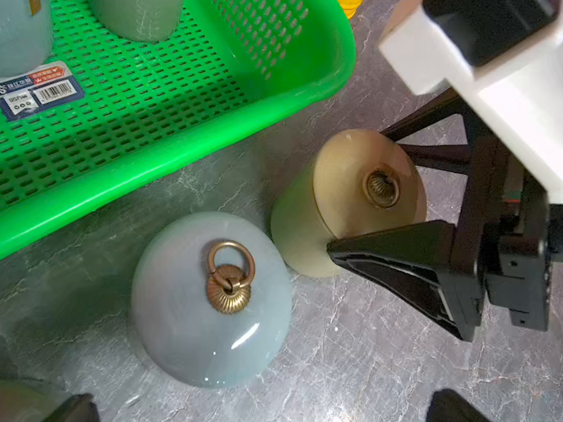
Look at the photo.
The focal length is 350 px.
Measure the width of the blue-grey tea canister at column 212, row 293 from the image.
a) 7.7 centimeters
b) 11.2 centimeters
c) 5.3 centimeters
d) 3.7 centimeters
a) 7.7 centimeters
